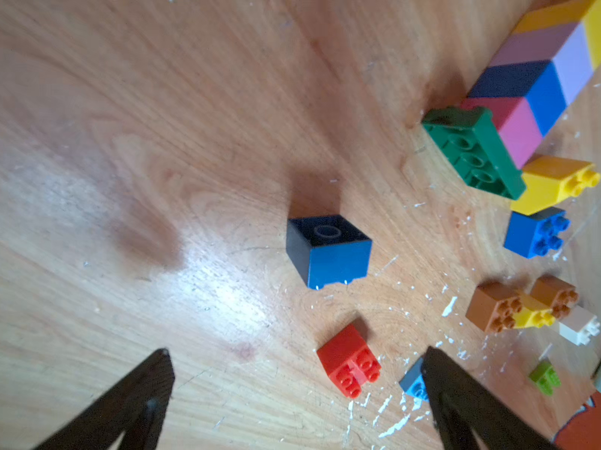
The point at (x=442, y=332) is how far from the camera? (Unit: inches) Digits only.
9.1
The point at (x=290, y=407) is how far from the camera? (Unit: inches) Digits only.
7.5
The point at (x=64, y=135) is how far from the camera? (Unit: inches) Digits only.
3.4
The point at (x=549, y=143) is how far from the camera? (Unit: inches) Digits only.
7.5
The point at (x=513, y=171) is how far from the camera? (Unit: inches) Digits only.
5.4
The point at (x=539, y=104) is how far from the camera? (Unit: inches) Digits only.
5.0
